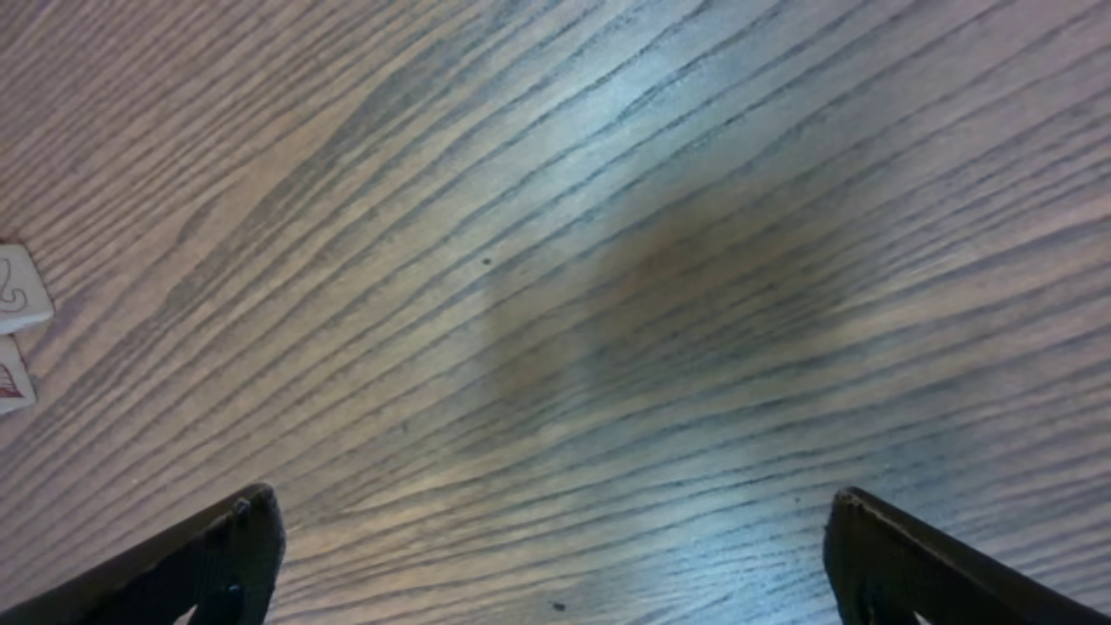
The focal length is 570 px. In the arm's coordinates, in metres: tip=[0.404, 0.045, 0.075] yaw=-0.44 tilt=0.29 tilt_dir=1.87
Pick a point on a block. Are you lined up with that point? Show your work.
Block: at (37, 306)
Where the gripper would land: (603, 368)
Offset right in the picture ≈ -0.217 m
Offset up in the picture ≈ 0.010 m
Picture right, in the arm's axes = (cos(yaw), sin(yaw)) = (cos(-0.44), sin(-0.44)) = (0.905, -0.426)
Picture up, in the arm's axes = (-sin(yaw), cos(yaw)) = (0.426, 0.905)
Move = offset right * picture right + offset up * picture up = -0.217 * (0.905, -0.426) + 0.010 * (0.426, 0.905) = (-0.192, 0.101) m
Goal = tip + move = (0.404, 0.045) + (-0.192, 0.101) = (0.212, 0.146) m
Distance to move = sqrt((-0.192)^2 + 0.101^2) = 0.217 m
Lined up (within 0.02 m)? 0.217 >= 0.02, so no
